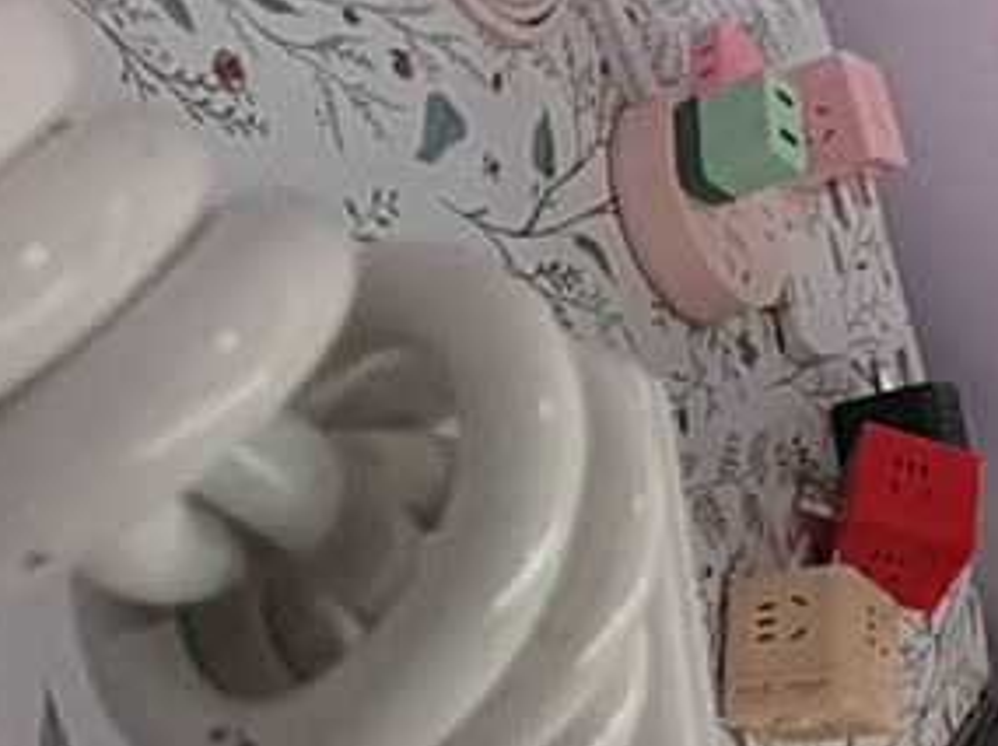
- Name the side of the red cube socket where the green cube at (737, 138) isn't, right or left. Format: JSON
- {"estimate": "right"}
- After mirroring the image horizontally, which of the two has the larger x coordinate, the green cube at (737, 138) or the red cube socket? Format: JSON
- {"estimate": "the green cube"}
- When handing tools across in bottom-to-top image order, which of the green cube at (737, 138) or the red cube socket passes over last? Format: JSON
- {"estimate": "the green cube"}
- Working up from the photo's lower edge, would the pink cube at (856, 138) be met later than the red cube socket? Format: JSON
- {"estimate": "yes"}
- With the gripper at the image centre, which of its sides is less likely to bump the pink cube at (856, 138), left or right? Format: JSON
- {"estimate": "left"}
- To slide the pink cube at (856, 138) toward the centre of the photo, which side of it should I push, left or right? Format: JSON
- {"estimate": "right"}
